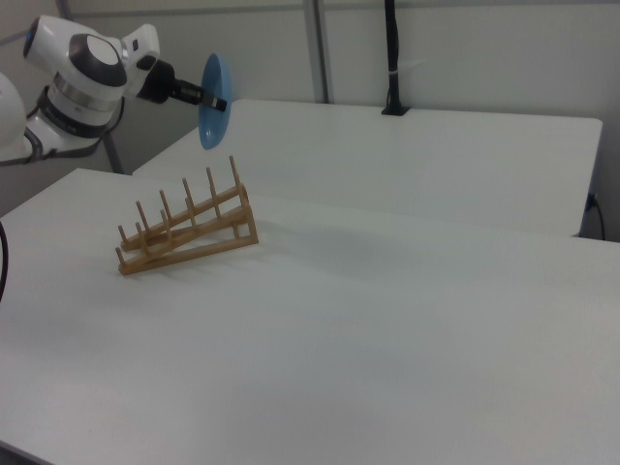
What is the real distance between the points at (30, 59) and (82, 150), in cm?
15.4
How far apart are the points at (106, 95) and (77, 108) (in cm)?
4.7
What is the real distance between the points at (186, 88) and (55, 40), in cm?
23.4
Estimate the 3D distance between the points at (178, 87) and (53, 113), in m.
0.23
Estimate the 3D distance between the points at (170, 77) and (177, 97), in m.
0.05
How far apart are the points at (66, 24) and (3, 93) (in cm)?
28.5
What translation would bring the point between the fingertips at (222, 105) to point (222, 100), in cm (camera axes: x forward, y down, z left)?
-1.3, -0.6, -0.2
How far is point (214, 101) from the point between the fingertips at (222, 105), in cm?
3.1
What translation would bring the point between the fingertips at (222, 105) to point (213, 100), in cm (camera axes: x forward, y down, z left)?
-2.8, -0.3, 1.2
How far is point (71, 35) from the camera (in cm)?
89.7
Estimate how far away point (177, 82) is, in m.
1.04
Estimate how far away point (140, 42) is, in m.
0.96
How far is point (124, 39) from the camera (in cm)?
98.6
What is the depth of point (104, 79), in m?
0.86
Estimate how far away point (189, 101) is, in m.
1.08
